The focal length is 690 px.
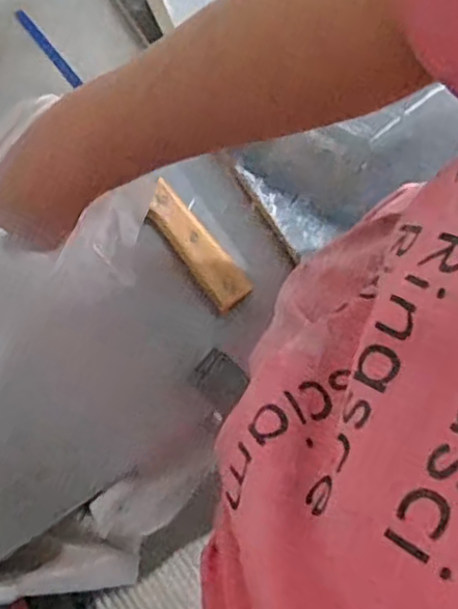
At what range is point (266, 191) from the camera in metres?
0.57

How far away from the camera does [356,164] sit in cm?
58.2

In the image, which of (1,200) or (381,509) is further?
(1,200)

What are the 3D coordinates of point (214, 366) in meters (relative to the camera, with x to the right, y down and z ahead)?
(-0.011, 0.041, 0.469)

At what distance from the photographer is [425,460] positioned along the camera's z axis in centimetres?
21.6

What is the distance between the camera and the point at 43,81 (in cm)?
56.9

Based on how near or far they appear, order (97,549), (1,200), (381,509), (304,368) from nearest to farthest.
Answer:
(381,509) < (304,368) < (1,200) < (97,549)

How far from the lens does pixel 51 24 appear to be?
0.59m

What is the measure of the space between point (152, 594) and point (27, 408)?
89.9 cm

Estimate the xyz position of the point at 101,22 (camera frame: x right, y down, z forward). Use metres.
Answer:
(-0.116, -0.258, 0.596)

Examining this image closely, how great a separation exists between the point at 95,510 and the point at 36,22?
425 mm

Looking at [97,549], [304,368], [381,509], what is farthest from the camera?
[97,549]

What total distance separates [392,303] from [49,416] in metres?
0.34

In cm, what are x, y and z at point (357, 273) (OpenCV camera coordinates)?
(6.3, -1.7, 35.7)

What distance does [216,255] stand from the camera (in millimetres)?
539

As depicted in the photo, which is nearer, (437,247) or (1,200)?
(437,247)

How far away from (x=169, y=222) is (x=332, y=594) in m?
0.37

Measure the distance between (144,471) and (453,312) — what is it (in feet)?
1.26

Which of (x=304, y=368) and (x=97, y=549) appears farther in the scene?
(x=97, y=549)

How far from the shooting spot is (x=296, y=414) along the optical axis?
255 mm

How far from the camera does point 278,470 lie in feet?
0.79

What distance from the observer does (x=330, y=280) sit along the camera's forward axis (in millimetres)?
366

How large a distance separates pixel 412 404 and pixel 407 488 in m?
0.03
